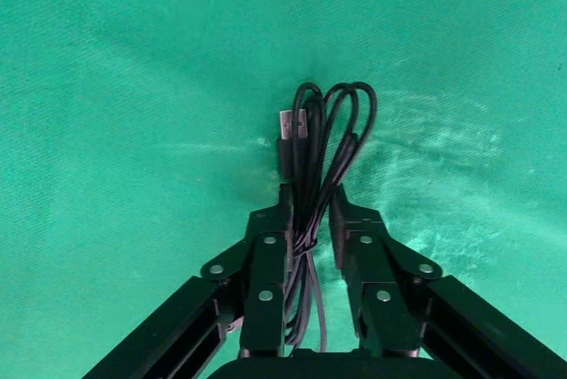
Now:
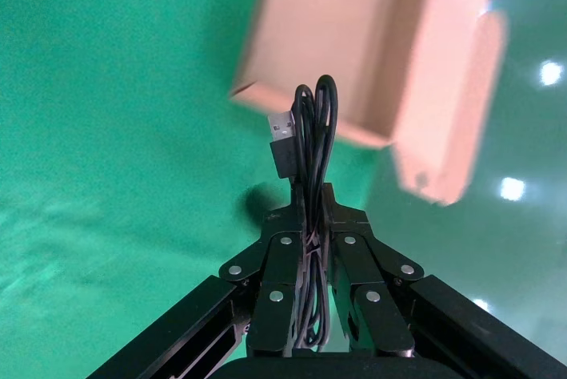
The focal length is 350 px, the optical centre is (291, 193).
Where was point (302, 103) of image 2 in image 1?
moved
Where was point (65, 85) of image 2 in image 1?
out of view
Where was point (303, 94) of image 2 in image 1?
moved
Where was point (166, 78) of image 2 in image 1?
out of view
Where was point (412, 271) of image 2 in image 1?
on the gripper
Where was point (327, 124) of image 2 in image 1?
moved
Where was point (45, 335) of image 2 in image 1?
hidden
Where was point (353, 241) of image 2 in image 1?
on the gripper
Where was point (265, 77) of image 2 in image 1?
out of view
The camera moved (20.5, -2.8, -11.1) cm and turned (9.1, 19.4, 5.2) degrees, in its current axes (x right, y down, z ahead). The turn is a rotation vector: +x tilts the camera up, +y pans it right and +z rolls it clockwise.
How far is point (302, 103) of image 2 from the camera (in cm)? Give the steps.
In image 1: it moved, so can't triangulate
Depth ≈ 14.6 cm
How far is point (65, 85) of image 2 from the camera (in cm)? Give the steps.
In image 1: out of view, so can't triangulate
Depth ≈ 27.5 cm
